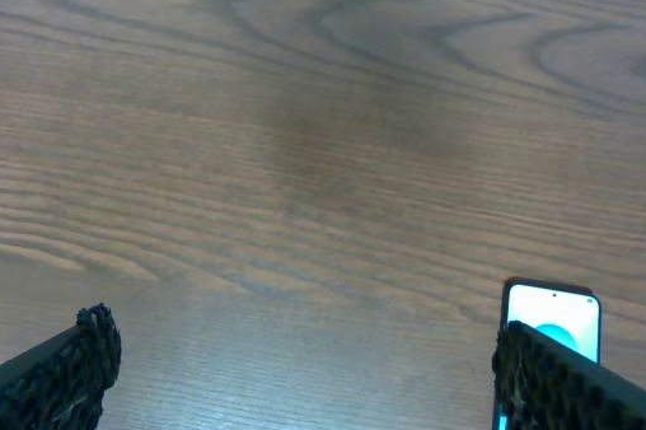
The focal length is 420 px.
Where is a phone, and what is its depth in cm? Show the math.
Location: (553, 307)
Edge pixels: (502, 290), (600, 328)
Size in pixels = √((600 - 502)² + (328 - 290)²) = 105 px
Actual size ≈ 7.9 cm
Distance = focal length × actual size / size in pixels = 420 × 7.9 / 105 = 31.6 cm
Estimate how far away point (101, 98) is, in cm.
35.9
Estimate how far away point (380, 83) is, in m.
0.368
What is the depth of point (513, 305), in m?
0.324
